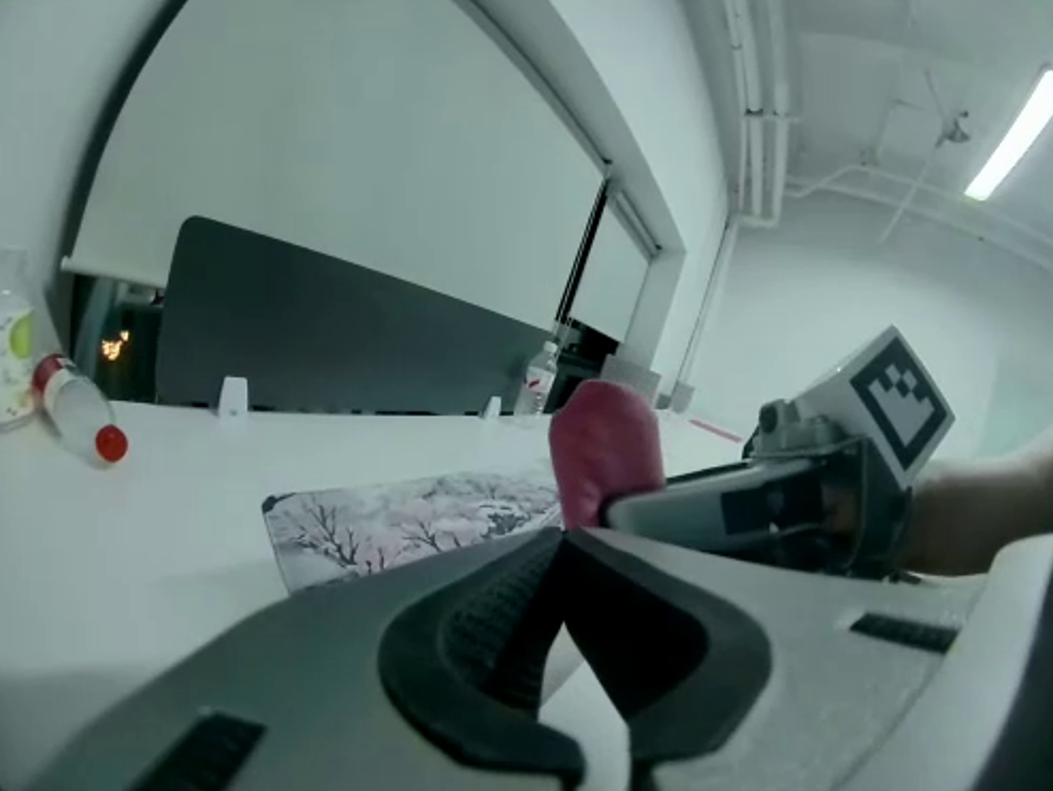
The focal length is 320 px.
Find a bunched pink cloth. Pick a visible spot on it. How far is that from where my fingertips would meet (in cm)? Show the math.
Where the fingertips would meet: at (586, 526), depth ≈ 11.0 cm
Bunched pink cloth: at (610, 450), depth ≈ 16.1 cm
Forward = object depth - fingertip depth = 16.1 - 11.0 = 5.1 cm
Right of the fingertips ≈ 1.5 cm
Down from the fingertips ≈ -1.6 cm
Distance = sqrt(forward^2 + right^2 + down^2) = sqrt(5.1^2 + 1.5^2 + (-1.6)^2) = 5.6 cm
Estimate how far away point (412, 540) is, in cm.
28.6
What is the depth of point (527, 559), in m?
0.086
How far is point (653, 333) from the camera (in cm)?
189.7
